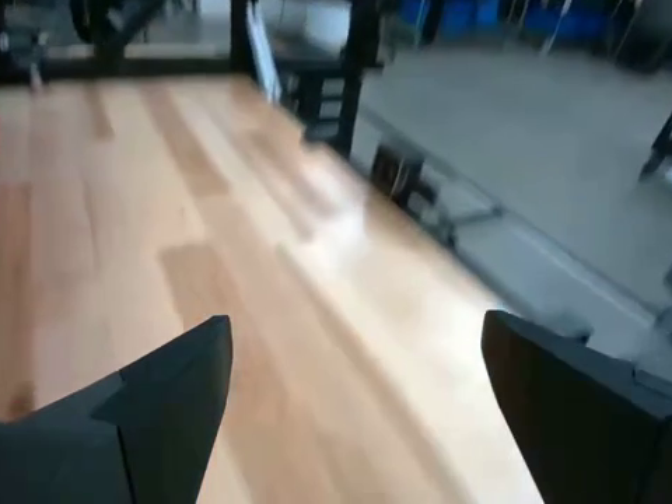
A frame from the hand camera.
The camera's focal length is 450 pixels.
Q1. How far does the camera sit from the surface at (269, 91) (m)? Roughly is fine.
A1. 0.7m, roughly.

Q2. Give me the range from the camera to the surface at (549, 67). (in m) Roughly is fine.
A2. 5.0m, roughly.

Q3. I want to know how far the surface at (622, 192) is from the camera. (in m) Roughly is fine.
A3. Estimated at 2.8m.

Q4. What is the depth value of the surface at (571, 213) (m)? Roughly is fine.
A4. 2.5m from the camera.

